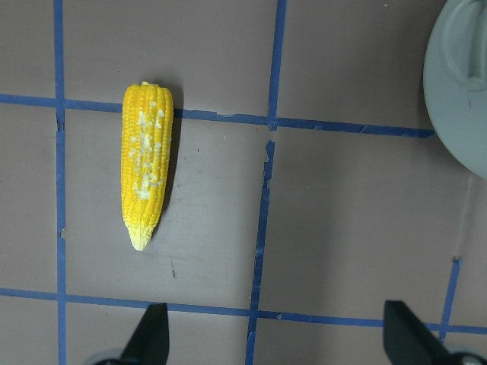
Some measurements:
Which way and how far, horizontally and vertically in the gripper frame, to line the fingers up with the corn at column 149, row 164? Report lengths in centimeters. 11.2 cm left; 5.4 cm up
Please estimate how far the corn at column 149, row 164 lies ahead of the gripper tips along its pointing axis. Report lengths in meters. 0.206 m
